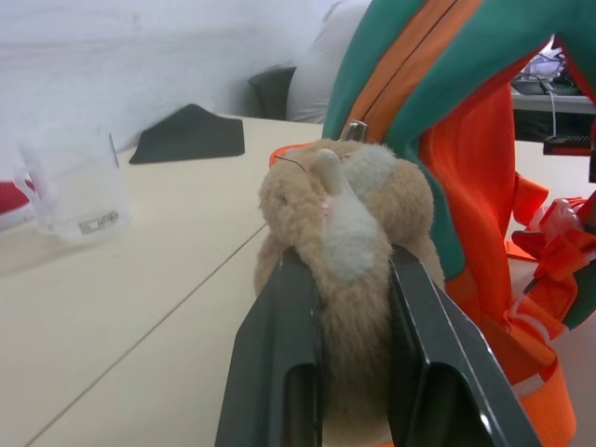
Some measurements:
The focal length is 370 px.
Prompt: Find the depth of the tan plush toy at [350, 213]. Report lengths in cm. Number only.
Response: 8.0

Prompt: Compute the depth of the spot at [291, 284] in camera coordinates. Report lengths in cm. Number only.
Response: 6.6

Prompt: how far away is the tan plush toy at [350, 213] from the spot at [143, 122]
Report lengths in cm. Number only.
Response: 69.9

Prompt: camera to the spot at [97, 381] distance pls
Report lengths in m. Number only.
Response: 0.235

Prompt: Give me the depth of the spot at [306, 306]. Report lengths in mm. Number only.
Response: 61

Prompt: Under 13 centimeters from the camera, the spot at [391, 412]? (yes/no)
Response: yes

